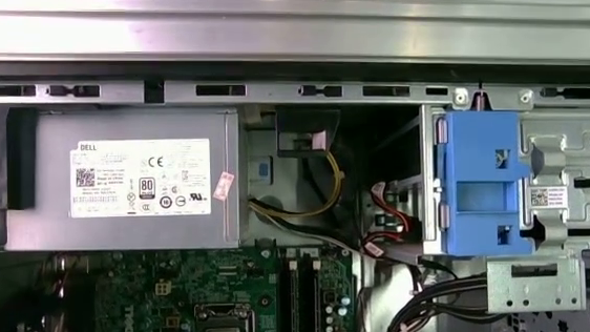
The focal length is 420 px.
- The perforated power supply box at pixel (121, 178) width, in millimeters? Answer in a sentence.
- Edge to edge, the perforated power supply box at pixel (121, 178) spans 78 millimeters.
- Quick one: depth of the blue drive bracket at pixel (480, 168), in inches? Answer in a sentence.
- The estimated depth of the blue drive bracket at pixel (480, 168) from the camera is 9 inches.
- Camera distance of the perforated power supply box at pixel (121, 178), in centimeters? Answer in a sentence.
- The perforated power supply box at pixel (121, 178) lies at roughly 23 centimeters from the camera.
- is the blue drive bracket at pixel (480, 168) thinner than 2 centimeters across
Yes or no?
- no
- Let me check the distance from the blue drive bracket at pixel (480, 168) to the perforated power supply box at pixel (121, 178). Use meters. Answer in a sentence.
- The 3D distance between the blue drive bracket at pixel (480, 168) and the perforated power supply box at pixel (121, 178) comes to 0.20 meters.
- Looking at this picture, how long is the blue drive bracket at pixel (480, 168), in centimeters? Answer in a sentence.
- The longest measurement of the blue drive bracket at pixel (480, 168) is around 8 centimeters.
